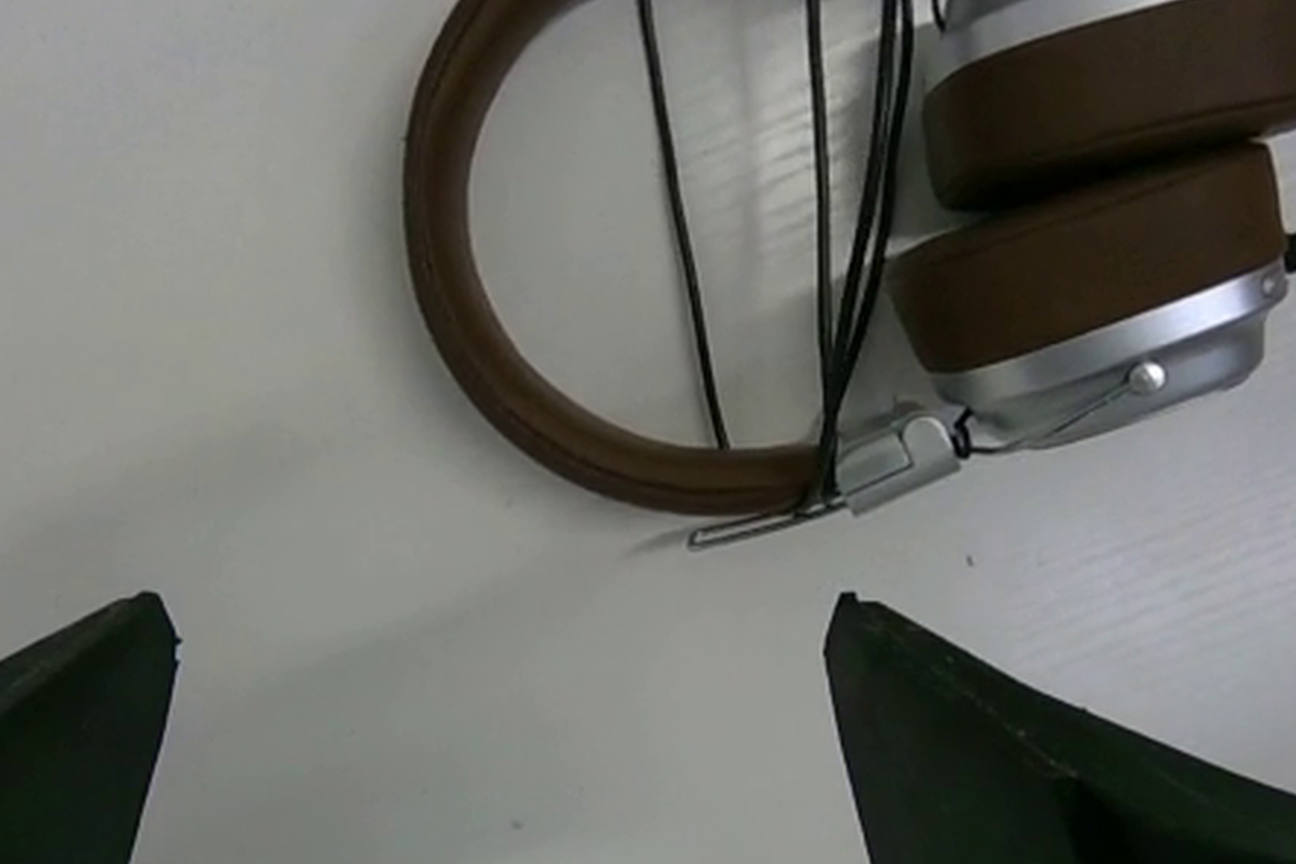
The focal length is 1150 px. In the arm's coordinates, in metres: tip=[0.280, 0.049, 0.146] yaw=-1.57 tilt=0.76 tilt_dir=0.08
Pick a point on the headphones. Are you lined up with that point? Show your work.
Headphones: at (1116, 59)
Going straight down, the gripper lands at: (560, 495)
Error right in the image ≈ 0.104 m
Error up in the image ≈ 0.088 m
Image right, in the arm's axes = (cos(yaw), sin(yaw)) = (cos(-1.57), sin(-1.57)) = (0.001, -1.000)
Image up, in the arm's axes = (-sin(yaw), cos(yaw)) = (1.000, 0.001)
Move = error right × image right + error up × image up = 0.104 × (0.001, -1.000) + 0.088 × (1.000, 0.001) = (0.088, -0.104) m
New position = tip + move = (0.280, 0.049) + (0.088, -0.104) = (0.368, -0.055) m
Length of the move = √(0.088² + (-0.104)²) = 0.136 m
Lined up (within 0.02 m)? 0.136 ≥ 0.02, so no
